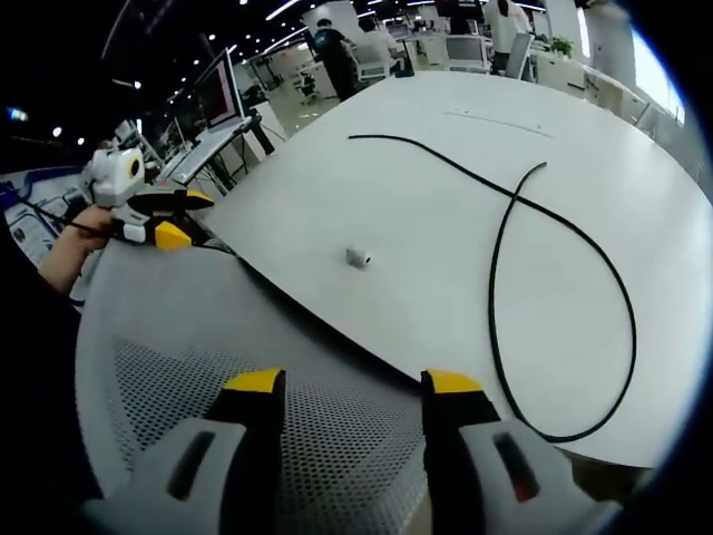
For this image, is the spot at pixel (372,106) less than 10 inches away from the camera? True or false? -> False.
The spot at pixel (440,268) from the spot at pixel (291,118), distance, in inches? Reply in plain English. -> They're about 174.7 inches apart.
What's the camera's distance to the spot at pixel (440,268), in inches? Reply in plain English. -> 10.5 inches or so.
What is the true 3D distance from the spot at pixel (312,125) to the spot at pixel (303,208), in inches? Reply in plain English. -> It's about 18.7 inches.
Let me check the distance from the spot at pixel (372,106) to the spot at pixel (342,163). Answer in inches. Reply in plain English. -> It's about 14.4 inches.
closer to camera: the spot at pixel (303,208) or the spot at pixel (312,125)? Reply in plain English. -> the spot at pixel (303,208)
With the spot at pixel (510,245) as zero, what's the depth of the spot at pixel (342,163), in inches? Reply in plain English. -> It's 8.5 inches farther away.
